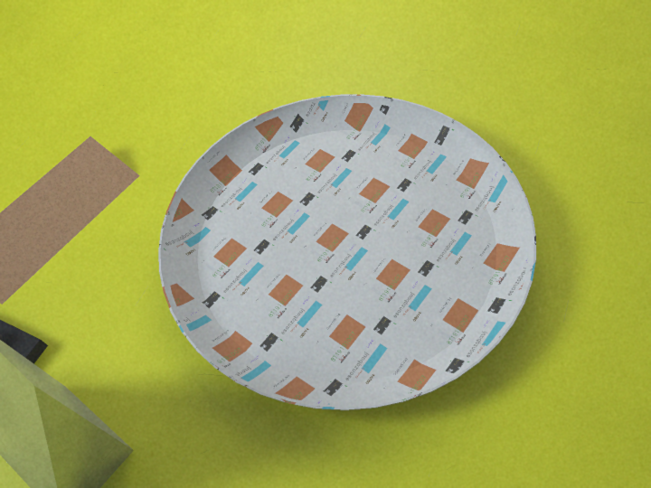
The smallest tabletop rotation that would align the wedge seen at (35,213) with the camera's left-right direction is 55 degrees.
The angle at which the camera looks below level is 57 degrees.
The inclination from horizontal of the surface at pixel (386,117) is 35 degrees.
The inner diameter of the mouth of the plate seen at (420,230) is 272 mm.
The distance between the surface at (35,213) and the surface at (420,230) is 310 mm.
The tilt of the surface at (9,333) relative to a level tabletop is 0 degrees.
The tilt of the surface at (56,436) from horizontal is 90 degrees.
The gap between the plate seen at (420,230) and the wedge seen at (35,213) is 61 mm.
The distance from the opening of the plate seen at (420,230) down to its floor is 19 mm.
